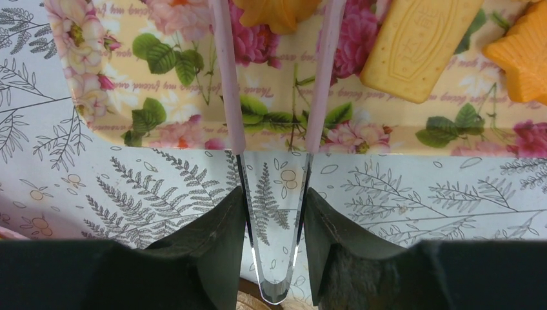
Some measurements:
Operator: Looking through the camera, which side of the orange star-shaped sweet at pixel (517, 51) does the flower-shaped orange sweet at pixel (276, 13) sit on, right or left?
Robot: left
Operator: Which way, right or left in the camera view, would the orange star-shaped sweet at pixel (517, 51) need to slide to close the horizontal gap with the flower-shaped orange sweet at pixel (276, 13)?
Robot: left
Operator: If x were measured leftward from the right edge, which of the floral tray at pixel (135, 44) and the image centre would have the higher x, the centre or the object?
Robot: the object
